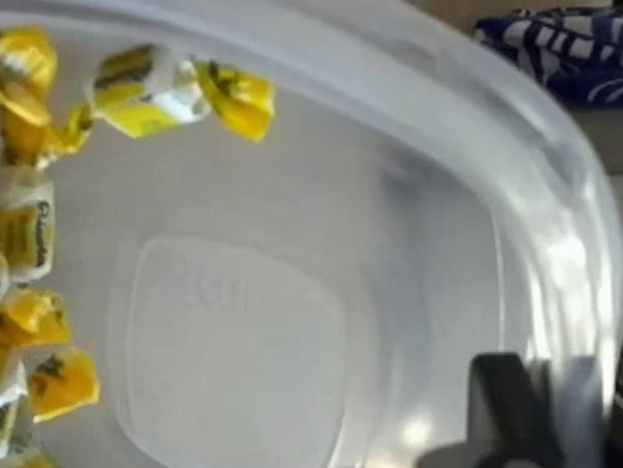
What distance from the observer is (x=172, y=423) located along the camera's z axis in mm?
227

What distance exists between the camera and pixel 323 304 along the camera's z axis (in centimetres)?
21.5

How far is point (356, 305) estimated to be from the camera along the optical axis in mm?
212

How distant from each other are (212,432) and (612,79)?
264.3 centimetres

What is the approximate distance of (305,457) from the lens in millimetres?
224

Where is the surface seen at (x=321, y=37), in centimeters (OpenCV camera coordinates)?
(0.2, -2.8, 15.4)

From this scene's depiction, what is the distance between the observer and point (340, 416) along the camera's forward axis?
220mm

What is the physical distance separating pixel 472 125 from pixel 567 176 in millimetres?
15

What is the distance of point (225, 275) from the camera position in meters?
0.217

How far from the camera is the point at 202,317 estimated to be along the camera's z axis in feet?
0.723

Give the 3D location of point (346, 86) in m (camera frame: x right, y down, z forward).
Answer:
(0.005, -0.021, 0.155)

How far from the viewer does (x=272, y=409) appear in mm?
223

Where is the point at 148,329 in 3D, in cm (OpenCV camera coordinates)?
(-3.4, 2.0, 22.2)

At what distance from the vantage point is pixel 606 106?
8.786ft
